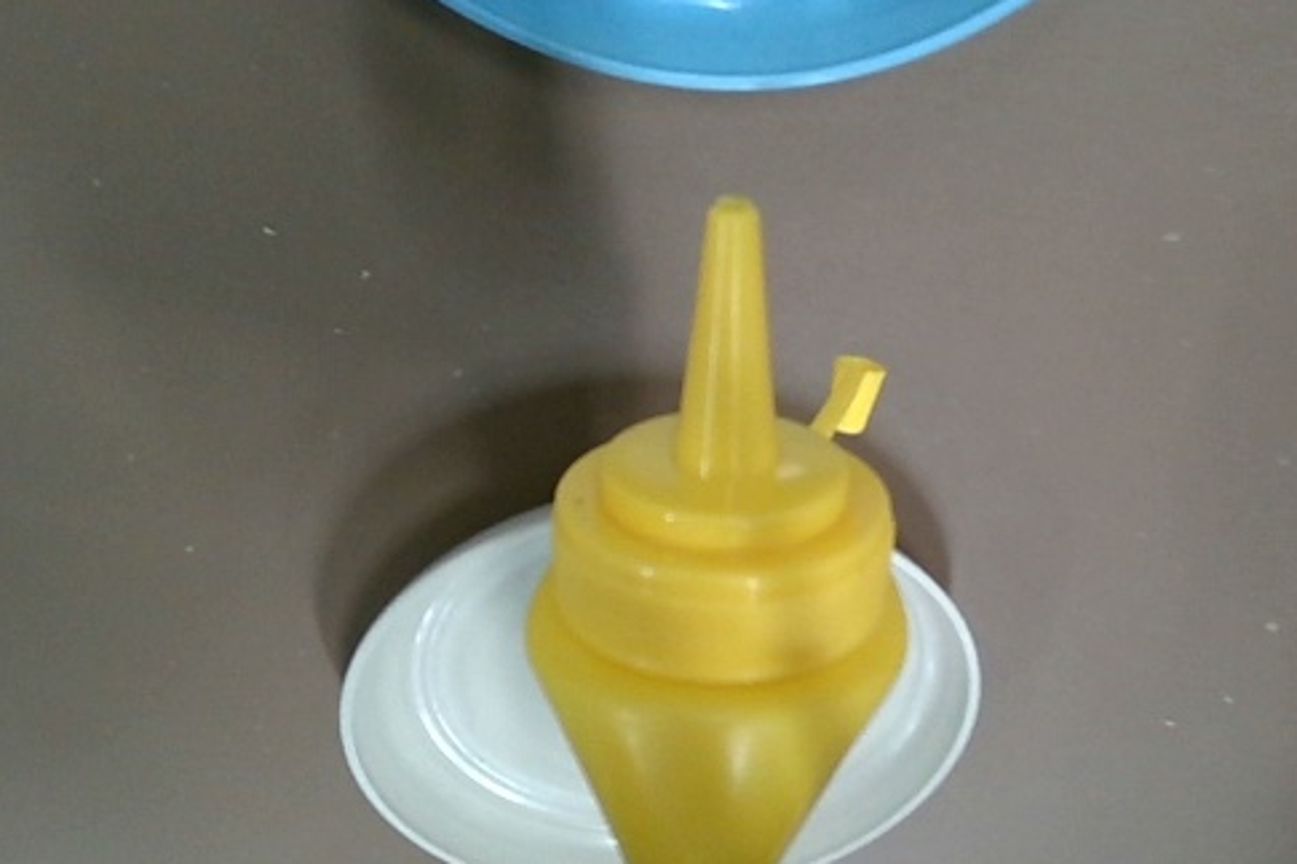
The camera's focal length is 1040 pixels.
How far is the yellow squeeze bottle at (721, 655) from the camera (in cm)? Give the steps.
Real size ≈ 4.3 cm
Edge pixels: (547, 581), (869, 718)
Size in the image = sqrt((869 - 547)^2 + (718 - 581)^2) = 350 px
Depth = focal length * real size / size in the image = 1040 * 4.3 / 350 = 12.8 cm
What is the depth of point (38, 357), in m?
0.246
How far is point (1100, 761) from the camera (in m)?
0.417
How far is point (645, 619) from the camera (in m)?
0.119
